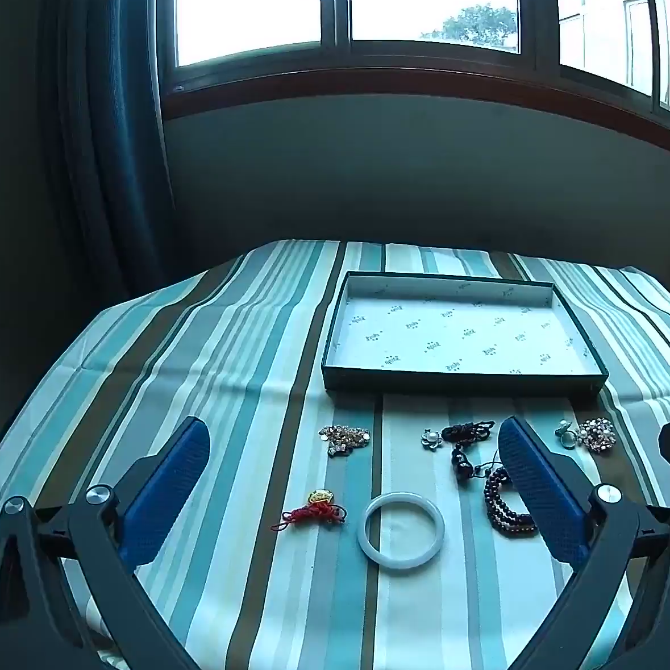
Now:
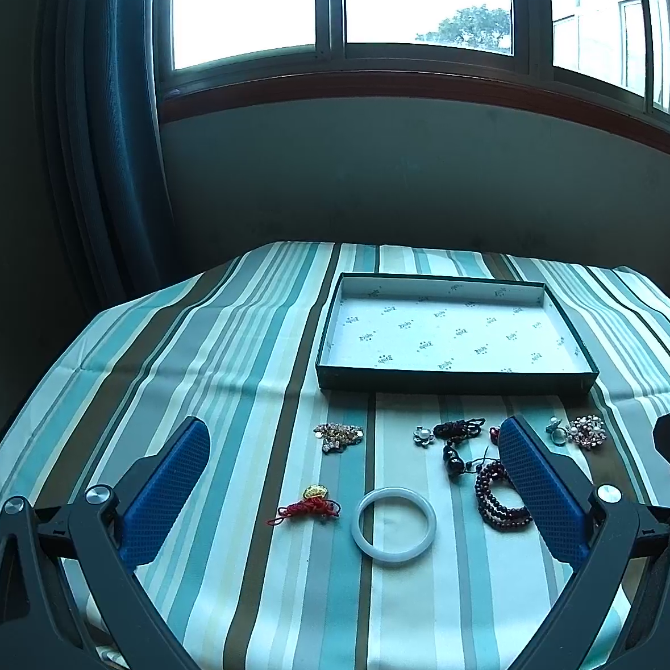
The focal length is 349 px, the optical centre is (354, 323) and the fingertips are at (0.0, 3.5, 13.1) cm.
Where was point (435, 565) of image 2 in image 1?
[443, 571]
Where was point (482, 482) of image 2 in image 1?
[491, 486]
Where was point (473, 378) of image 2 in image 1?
[481, 380]
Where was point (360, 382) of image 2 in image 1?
[366, 383]
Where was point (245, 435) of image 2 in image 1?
[248, 437]
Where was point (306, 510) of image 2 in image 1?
[311, 515]
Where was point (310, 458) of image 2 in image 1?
[315, 461]
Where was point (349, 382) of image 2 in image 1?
[356, 383]
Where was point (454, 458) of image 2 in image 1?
[462, 462]
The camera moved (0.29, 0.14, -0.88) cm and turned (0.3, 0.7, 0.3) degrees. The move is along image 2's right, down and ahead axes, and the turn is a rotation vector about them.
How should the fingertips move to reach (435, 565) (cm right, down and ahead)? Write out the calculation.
Same point in image 1: (443, 571)
Lens distortion: too large to triangulate
Depth by eye ~ 22.0 cm
Right of the camera ~ 6.3 cm
Down from the camera ~ 18.9 cm
From the fingertips = (right, down, depth) - fingertips = (6.3, 18.9, 22.0) - (0.0, 3.5, 13.1) = (6.3, 15.4, 8.9) cm
Is that point where the fingertips would close? no
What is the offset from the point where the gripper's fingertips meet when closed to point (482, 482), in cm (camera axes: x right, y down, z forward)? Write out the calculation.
Same point in image 1: (491, 486)
Lens distortion: too large to triangulate
Depth by eye ~ 26.7 cm
Right of the camera ~ 11.1 cm
Down from the camera ~ 13.8 cm
From the fingertips = (right, down, depth) - fingertips = (11.1, 13.8, 26.7) - (0.0, 3.5, 13.1) = (11.1, 10.3, 13.6) cm
Is that point where the fingertips would close? no
